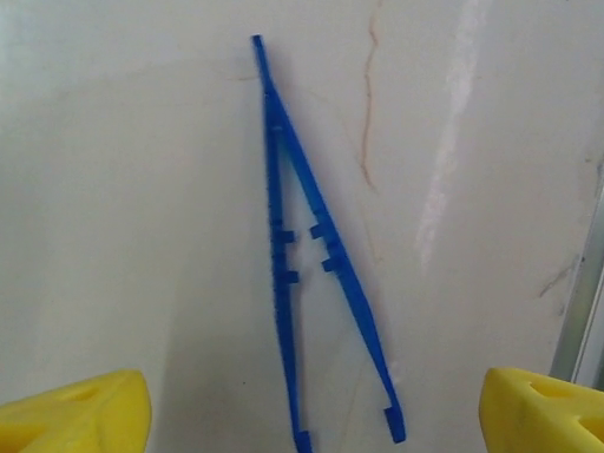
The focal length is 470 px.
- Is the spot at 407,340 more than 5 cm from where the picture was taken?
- yes
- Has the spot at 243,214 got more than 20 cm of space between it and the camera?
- no
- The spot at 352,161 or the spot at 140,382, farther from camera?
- the spot at 352,161
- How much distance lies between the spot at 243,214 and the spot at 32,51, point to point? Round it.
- about 6 cm
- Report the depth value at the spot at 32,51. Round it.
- about 10 cm
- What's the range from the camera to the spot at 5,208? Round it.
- about 11 cm
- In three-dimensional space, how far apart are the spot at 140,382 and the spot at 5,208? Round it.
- about 5 cm
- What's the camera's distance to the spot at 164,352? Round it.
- about 12 cm
